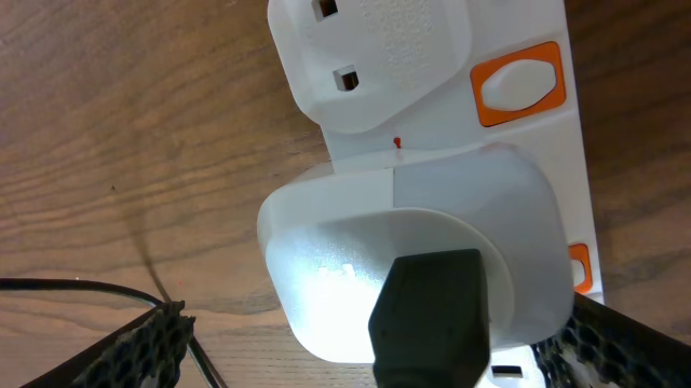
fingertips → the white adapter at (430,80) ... 67 mm
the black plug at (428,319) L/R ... right
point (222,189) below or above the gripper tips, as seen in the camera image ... above
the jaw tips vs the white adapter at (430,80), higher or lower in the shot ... lower
